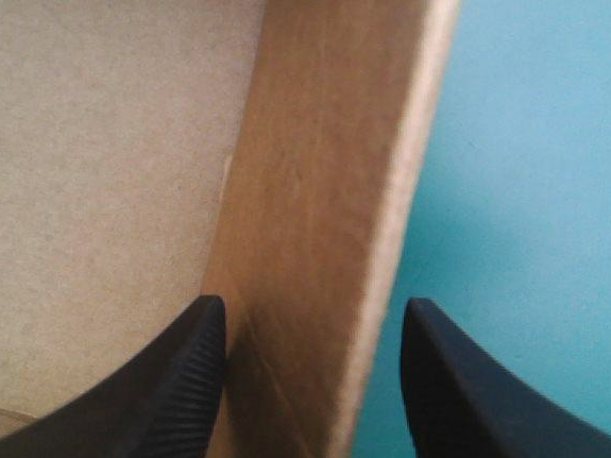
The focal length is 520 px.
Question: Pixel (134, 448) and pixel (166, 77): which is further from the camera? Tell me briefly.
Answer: Looks like pixel (166, 77).

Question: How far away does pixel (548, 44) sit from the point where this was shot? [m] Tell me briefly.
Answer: 0.152 m.

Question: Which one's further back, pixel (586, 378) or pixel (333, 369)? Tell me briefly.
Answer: Pixel (586, 378) lies farther out.

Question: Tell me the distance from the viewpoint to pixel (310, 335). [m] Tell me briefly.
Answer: Estimated at 0.091 m.

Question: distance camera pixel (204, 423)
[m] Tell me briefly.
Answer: Around 0.105 m.

